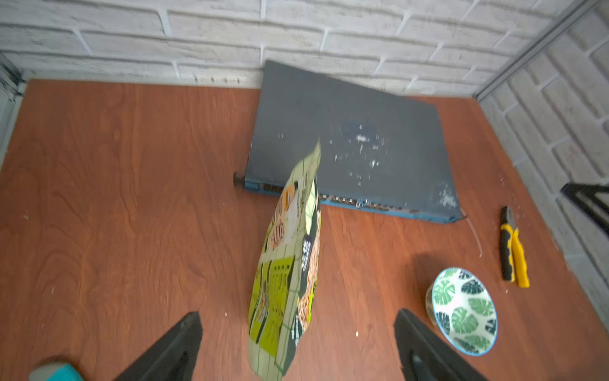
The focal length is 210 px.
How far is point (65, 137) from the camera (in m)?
0.363
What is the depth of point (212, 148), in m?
0.414
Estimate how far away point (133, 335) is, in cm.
29.0
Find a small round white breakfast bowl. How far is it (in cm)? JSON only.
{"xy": [460, 304], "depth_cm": 39.6}
